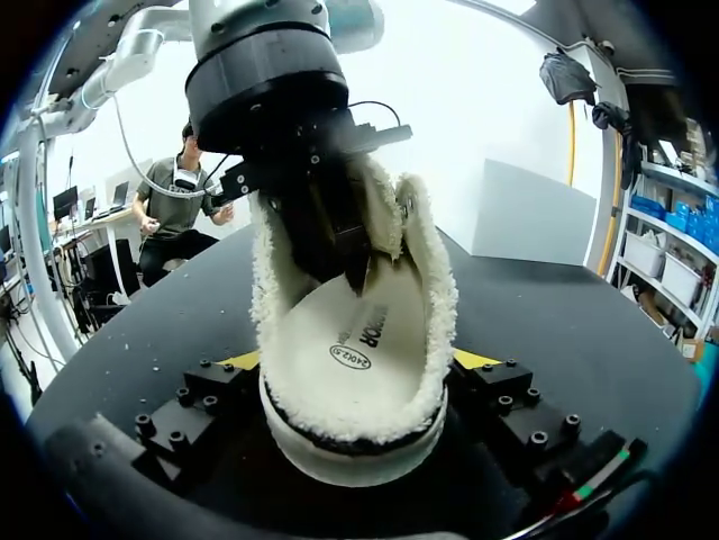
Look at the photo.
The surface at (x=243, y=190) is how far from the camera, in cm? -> The z-distance from the camera to the surface at (x=243, y=190) is 12.9cm.
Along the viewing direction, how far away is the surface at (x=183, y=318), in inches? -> From the lens, the surface at (x=183, y=318) is about 5.7in away.
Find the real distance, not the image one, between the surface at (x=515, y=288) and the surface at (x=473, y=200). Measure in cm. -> The distance from the surface at (x=515, y=288) to the surface at (x=473, y=200) is 14.8cm.
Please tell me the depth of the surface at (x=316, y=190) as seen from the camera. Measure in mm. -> Seen from the camera, the surface at (x=316, y=190) lies at a depth of 138mm.
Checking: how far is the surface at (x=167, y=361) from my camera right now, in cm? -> In camera coordinates, the surface at (x=167, y=361) has a depth of 10.2cm.
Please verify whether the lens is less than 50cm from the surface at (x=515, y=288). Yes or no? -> yes
